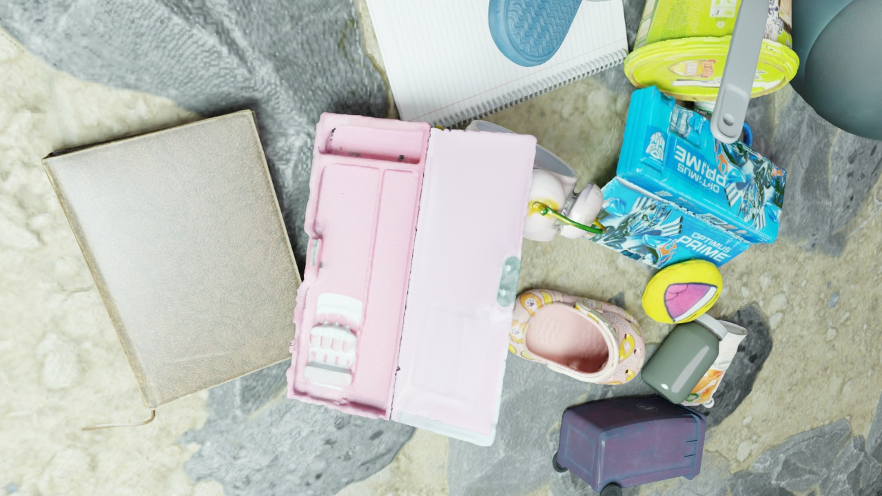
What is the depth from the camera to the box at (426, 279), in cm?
48.8
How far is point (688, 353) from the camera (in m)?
0.739
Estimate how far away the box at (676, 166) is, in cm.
66.5
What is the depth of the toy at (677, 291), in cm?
73.3
